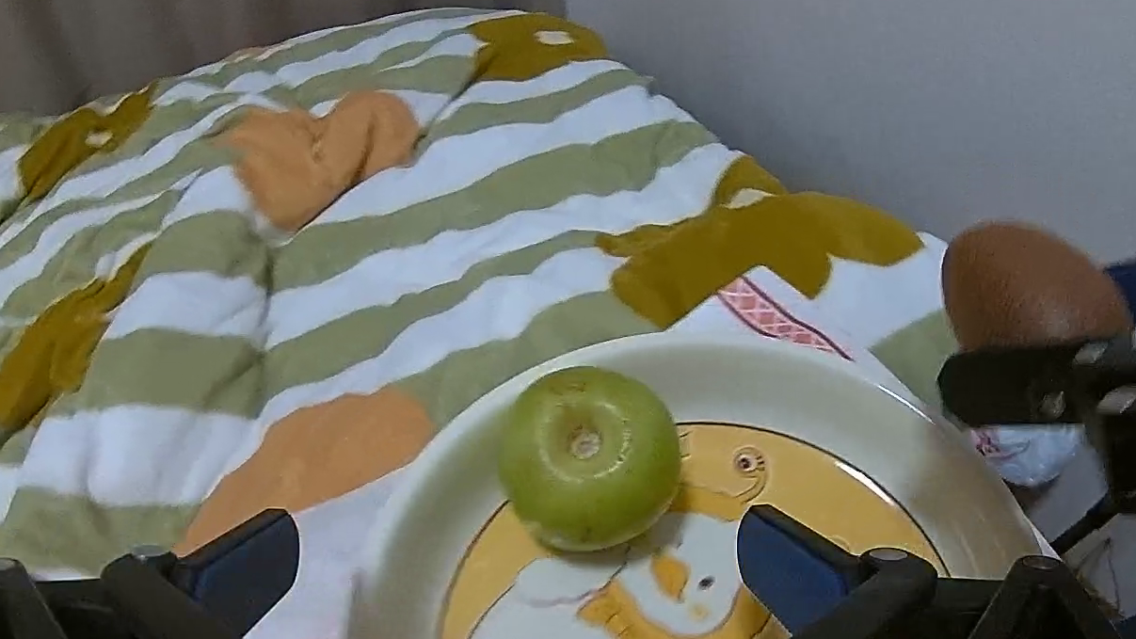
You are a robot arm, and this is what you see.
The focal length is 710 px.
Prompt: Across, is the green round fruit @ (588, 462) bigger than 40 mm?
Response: Yes

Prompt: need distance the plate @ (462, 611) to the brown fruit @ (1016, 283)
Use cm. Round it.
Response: 17

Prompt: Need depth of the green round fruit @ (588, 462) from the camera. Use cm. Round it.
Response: 19

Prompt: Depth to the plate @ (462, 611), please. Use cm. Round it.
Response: 20

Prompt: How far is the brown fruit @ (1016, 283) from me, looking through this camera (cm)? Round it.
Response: 13

